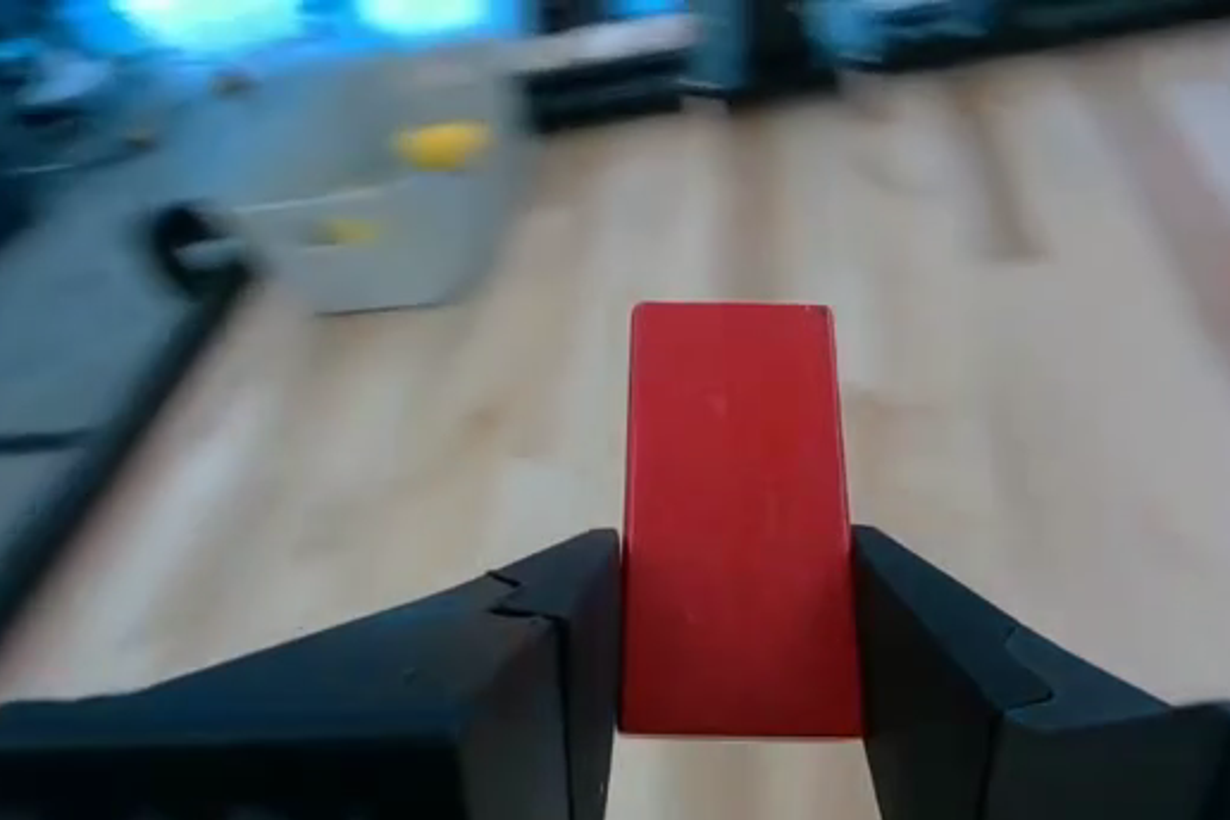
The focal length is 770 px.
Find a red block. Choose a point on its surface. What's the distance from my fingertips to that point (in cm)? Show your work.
Where the fingertips would meet: pixel (725, 571), depth ≈ 11.0 cm
Red block: pixel (735, 516), depth ≈ 10.0 cm
Forward = object depth - fingertip depth = 10.0 - 11.0 = -1.0 cm
Right of the fingertips ≈ 0.0 cm
Down from the fingertips ≈ -0.9 cm
Total distance = √(forward² + right² + down²) = √((-1.0)² + 0.0² + (-0.9)²) = 1.3 cm
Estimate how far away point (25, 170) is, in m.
3.013
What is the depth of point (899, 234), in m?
0.415
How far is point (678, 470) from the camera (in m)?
0.102
